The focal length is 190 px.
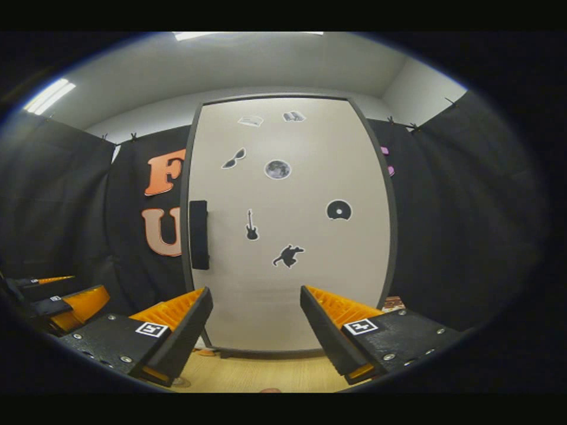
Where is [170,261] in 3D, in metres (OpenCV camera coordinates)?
(-0.401, 0.203, 0.570)

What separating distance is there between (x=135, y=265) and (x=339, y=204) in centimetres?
78.1

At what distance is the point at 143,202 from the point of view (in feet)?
1.852

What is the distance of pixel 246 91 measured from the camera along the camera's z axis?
1.140 m

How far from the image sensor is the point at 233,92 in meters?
1.122

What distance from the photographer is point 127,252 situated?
0.557m

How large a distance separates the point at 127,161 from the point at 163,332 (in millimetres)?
842

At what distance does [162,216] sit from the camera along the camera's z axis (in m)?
0.564

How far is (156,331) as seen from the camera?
5.3cm

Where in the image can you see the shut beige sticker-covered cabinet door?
[287,236]

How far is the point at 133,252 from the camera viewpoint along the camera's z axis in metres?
0.561

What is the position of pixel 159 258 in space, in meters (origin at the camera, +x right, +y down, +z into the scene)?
(-0.451, 0.195, 0.567)

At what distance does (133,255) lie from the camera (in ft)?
1.839
